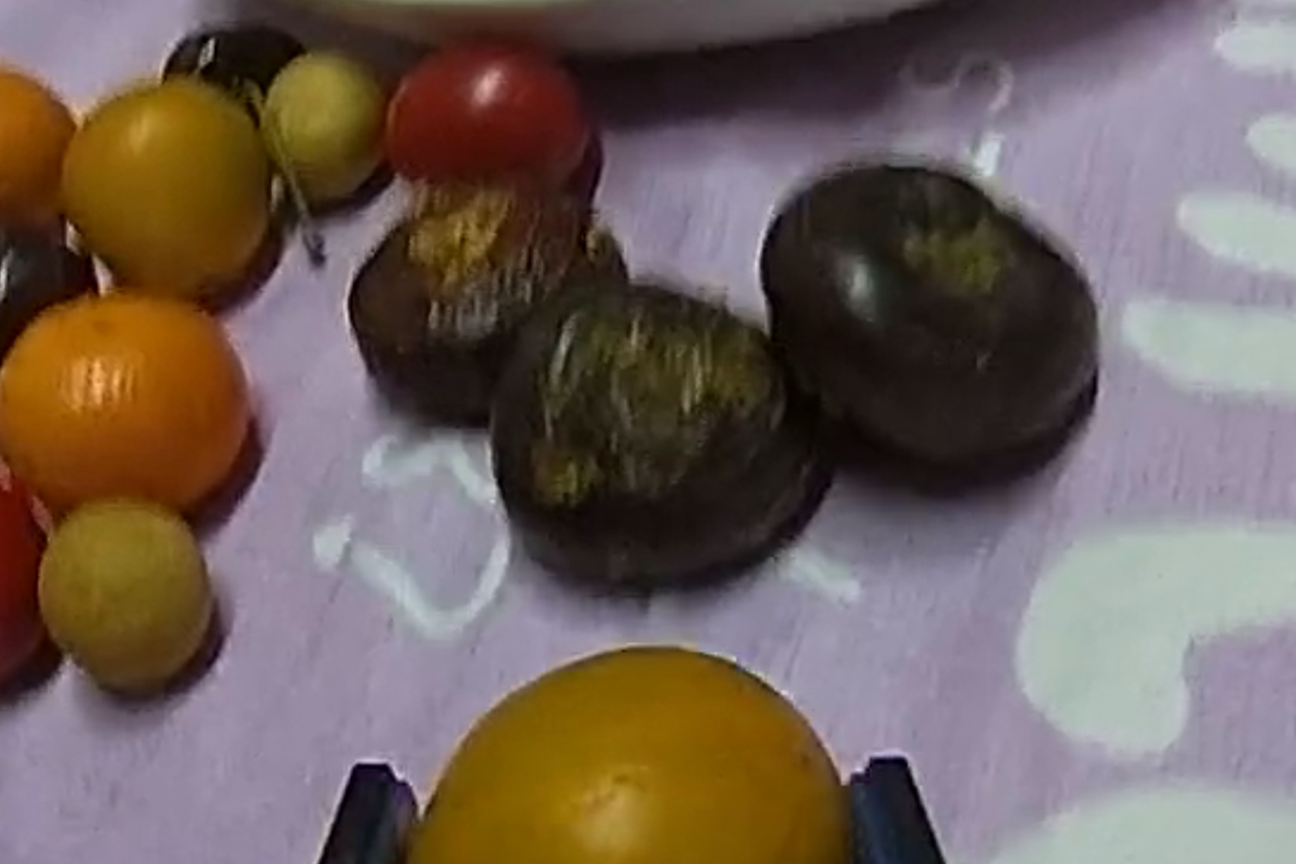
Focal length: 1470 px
If the two objects switched spots, which would shift right in the camera's view, the small orange fruit near column 125, row 401 or the dark fruit near column 653, row 443? -> the small orange fruit
Which side of the small orange fruit near column 125, row 401, left or right in the camera view, faces away from the dark fruit near column 653, row 443? -> left
